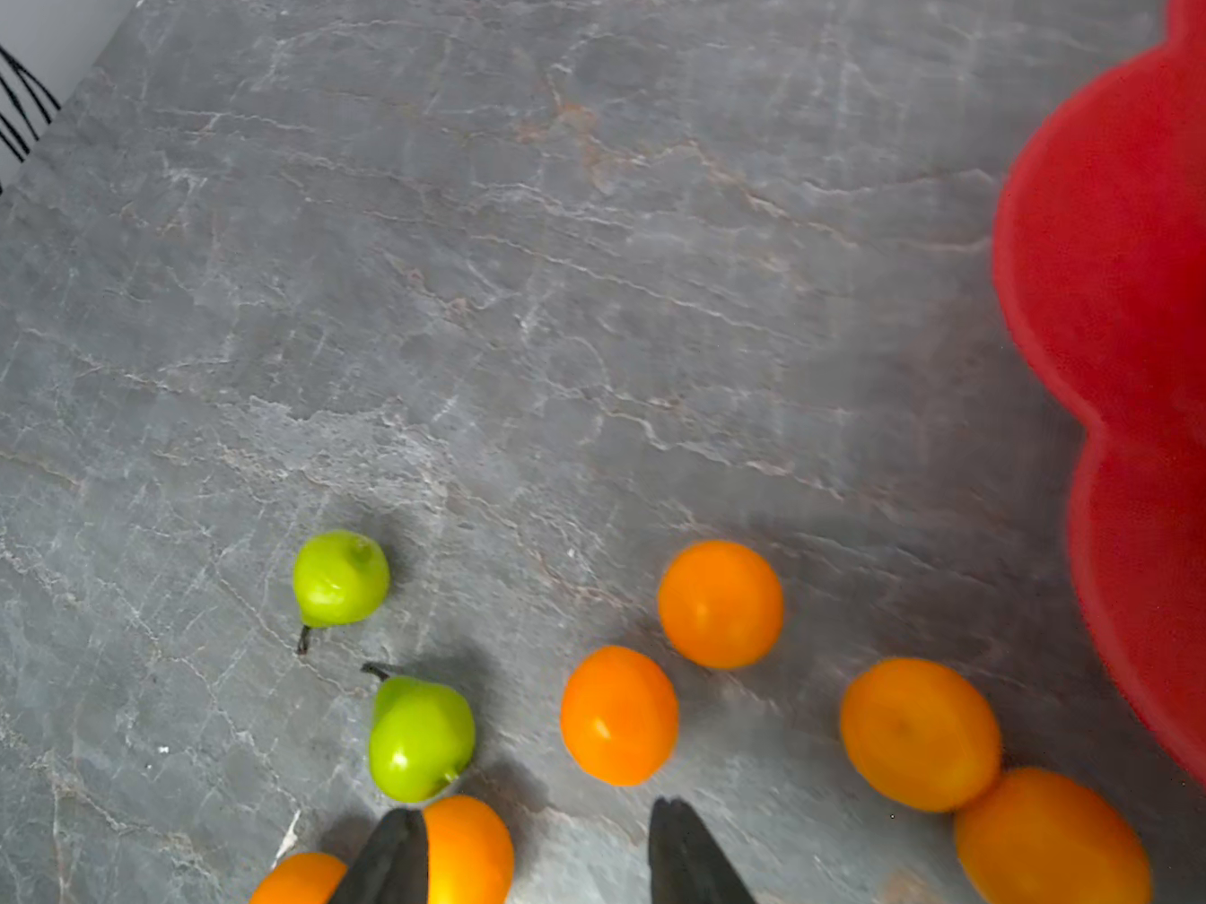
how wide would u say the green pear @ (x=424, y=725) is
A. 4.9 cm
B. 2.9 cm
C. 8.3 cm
B. 2.9 cm
